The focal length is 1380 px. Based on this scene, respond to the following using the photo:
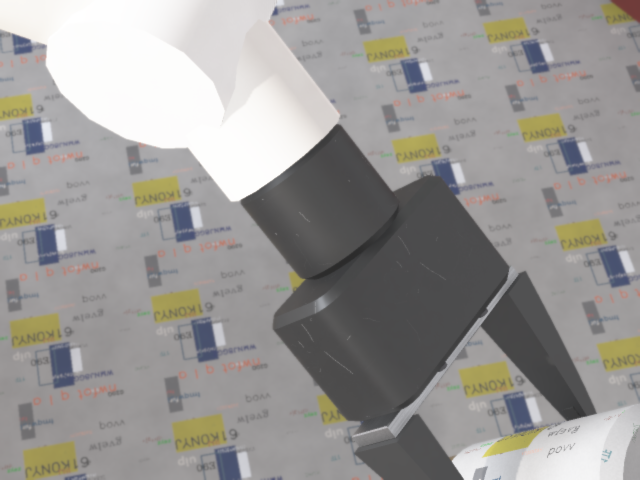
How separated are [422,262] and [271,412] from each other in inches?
46.73

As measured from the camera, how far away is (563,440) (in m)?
0.54

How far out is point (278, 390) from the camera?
1713 mm

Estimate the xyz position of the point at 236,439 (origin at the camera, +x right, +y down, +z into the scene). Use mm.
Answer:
(-101, 242, 1678)

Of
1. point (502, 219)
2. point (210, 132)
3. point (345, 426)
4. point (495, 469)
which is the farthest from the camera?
point (502, 219)

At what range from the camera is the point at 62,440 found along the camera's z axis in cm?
167.5

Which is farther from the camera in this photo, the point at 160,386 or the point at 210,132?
the point at 160,386

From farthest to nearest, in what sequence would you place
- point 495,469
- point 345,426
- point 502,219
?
1. point 502,219
2. point 345,426
3. point 495,469

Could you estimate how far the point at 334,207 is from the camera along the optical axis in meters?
0.52

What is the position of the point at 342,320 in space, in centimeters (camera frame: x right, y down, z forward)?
(0.8, 2.9, 50.4)

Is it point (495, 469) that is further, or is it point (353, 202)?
point (495, 469)

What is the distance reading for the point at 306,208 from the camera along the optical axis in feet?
1.69

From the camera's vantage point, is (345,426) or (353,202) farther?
(345,426)

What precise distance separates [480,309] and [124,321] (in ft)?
4.14

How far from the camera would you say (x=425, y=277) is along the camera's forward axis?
0.53 m

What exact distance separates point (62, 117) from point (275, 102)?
4.836ft

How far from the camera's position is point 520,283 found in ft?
1.88

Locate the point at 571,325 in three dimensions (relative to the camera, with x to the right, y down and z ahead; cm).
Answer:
(32.2, 10.9, 176.6)

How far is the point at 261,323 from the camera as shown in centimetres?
176.3

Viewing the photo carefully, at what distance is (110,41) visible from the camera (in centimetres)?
48.3

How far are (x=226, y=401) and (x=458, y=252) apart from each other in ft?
3.90

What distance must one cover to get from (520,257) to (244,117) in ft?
4.43

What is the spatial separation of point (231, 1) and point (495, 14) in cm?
159.3
